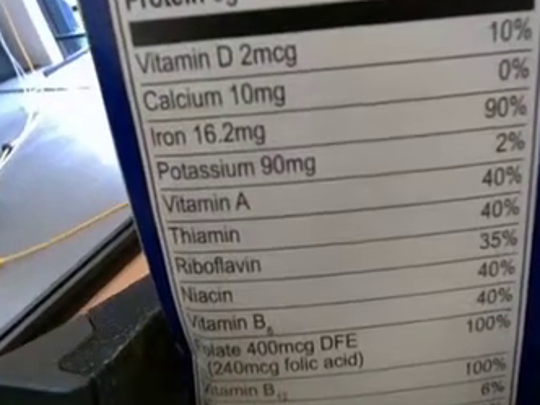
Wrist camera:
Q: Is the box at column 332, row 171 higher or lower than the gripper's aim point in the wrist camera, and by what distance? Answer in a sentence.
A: In the wrist view, the vertical jog that puts the tool tip in line with the box at column 332, row 171 is 3 centimeters up.
